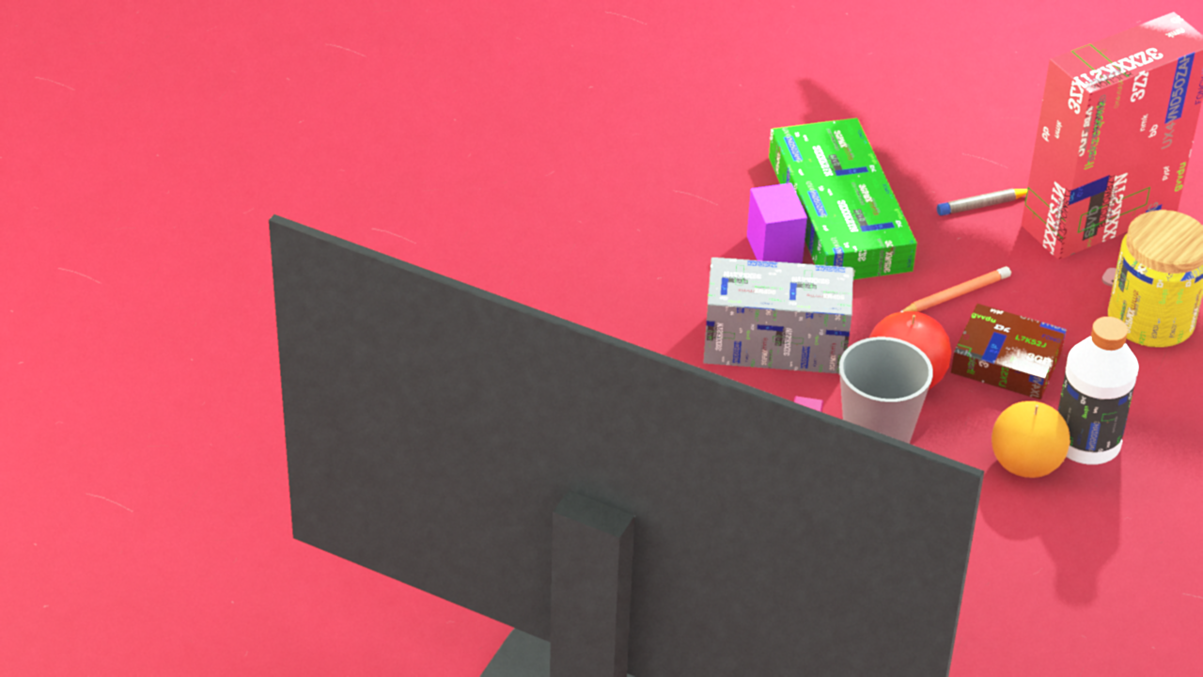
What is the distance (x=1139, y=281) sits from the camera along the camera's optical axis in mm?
2514

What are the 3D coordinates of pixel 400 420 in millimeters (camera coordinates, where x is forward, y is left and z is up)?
(2067, 152, -62)

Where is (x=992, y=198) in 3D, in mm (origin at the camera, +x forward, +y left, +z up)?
(2701, -387, 138)

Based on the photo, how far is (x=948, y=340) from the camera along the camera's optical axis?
2.489 meters

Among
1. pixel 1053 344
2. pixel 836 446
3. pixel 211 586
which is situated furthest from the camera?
pixel 1053 344

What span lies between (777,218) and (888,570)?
73.2 cm

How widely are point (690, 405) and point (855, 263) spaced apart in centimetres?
73.4

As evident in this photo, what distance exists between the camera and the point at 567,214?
8.803 feet

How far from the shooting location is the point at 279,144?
2.752 meters

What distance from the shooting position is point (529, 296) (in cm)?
259.4

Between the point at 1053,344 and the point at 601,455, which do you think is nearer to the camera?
the point at 601,455

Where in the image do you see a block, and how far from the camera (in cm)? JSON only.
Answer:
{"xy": [776, 224], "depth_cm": 259.3}

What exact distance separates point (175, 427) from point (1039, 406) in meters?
0.774

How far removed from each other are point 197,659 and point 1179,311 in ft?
3.144

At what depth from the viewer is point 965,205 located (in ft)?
8.838

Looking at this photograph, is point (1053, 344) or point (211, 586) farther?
point (1053, 344)

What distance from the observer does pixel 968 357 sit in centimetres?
251.0

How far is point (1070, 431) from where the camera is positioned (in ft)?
7.986
